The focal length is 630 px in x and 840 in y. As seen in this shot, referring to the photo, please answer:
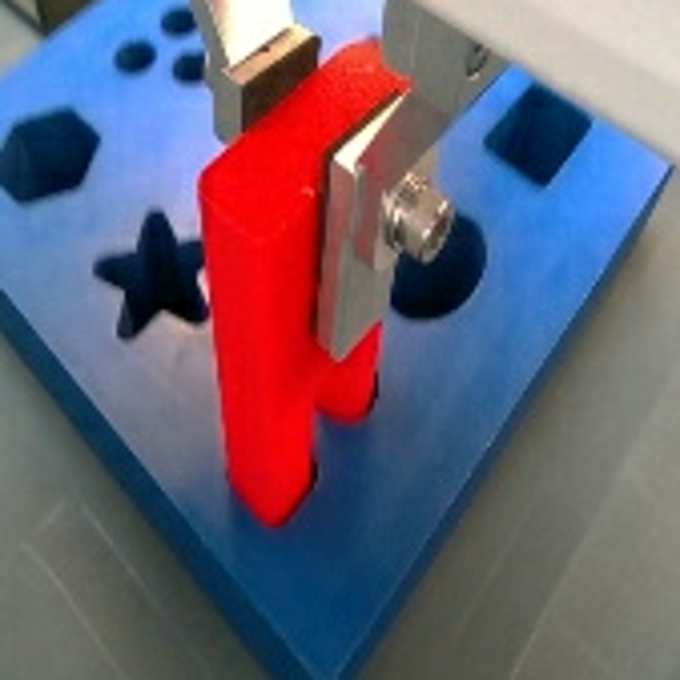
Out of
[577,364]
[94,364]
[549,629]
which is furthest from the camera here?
[577,364]

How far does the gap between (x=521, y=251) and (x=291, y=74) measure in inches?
4.88

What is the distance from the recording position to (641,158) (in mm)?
260

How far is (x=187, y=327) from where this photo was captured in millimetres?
209

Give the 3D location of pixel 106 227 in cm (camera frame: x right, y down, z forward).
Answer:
(-8.6, -3.1, 22.7)

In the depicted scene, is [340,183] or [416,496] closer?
[340,183]

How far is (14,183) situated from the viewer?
25.2 centimetres

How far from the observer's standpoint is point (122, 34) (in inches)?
10.93

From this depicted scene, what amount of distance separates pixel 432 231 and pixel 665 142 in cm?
4.8

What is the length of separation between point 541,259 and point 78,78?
0.19m

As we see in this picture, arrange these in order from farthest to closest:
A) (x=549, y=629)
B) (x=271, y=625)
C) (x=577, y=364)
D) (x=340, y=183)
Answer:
(x=577, y=364)
(x=549, y=629)
(x=271, y=625)
(x=340, y=183)

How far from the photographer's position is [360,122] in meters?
0.13

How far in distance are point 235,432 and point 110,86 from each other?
156mm

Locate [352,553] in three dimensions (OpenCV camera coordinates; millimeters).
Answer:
(3, 46, 179)

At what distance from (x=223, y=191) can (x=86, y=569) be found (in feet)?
0.48

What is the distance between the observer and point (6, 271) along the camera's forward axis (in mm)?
215

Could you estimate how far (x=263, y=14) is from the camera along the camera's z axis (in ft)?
0.43

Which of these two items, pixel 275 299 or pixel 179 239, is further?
pixel 179 239

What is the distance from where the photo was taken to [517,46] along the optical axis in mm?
73

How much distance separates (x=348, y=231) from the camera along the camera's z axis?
0.12 meters

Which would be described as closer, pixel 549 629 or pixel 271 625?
pixel 271 625

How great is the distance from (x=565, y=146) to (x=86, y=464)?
0.729 feet

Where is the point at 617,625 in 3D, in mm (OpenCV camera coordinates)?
(96, 75, 226)
